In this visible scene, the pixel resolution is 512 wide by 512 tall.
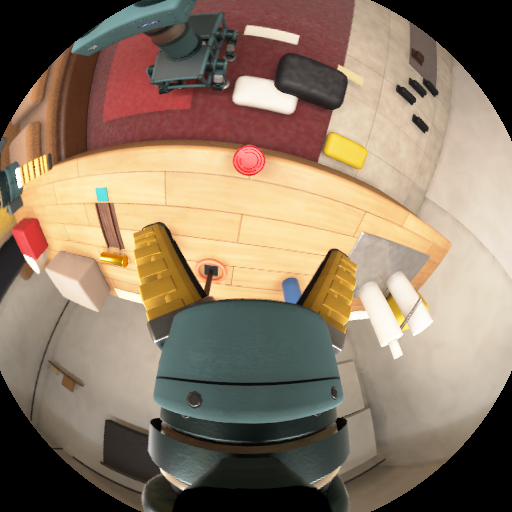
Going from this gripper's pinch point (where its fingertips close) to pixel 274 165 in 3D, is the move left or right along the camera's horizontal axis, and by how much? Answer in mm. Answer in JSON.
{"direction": "right", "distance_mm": 50}

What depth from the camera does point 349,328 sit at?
2.525m

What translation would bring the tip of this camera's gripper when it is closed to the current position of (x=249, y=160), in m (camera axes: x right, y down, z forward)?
(-0.007, -0.179, 0.169)

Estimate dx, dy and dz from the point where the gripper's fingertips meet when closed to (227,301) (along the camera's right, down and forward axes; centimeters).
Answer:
(-0.3, 1.6, -7.2)

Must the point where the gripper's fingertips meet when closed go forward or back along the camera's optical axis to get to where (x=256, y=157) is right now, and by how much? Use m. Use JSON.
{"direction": "forward", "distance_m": 0.166}

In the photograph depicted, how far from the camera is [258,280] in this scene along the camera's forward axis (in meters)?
0.626

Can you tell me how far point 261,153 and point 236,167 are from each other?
0.182 ft

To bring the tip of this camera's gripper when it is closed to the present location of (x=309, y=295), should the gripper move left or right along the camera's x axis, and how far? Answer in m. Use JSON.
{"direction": "right", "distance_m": 0.031}

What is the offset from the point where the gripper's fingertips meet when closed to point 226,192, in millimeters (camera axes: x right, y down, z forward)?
(-71, -161, 293)

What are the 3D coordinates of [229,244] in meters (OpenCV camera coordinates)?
(-0.082, -0.036, 0.517)

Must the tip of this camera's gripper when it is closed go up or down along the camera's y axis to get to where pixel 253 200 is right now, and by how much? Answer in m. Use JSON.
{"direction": "up", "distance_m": 0.143}

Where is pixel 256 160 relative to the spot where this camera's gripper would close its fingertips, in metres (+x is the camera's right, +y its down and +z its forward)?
(0.006, -0.179, 0.169)

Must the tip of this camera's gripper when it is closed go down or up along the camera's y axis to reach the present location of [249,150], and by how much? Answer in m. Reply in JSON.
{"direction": "up", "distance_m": 0.195}

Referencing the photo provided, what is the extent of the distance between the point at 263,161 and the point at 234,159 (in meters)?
0.056

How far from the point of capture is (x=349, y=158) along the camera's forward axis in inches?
41.22

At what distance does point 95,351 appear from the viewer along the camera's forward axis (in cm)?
133.2

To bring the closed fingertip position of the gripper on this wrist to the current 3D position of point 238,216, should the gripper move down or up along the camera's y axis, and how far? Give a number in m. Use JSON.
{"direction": "up", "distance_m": 0.106}

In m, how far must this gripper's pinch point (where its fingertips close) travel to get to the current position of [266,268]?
0.474

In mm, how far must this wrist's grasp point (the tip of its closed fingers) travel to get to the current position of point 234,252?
424

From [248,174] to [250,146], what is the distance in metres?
0.057
